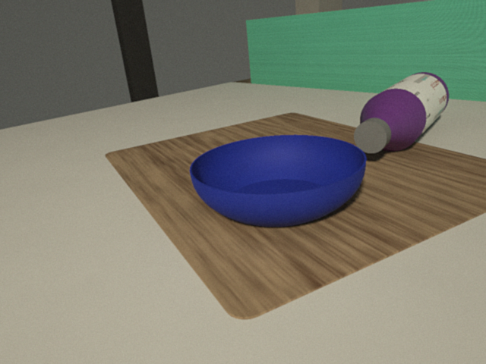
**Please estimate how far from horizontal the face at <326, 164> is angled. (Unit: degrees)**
53°

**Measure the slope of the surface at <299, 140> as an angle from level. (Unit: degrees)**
85°

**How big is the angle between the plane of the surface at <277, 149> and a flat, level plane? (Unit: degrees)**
71°

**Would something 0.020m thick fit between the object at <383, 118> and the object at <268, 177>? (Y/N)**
Y

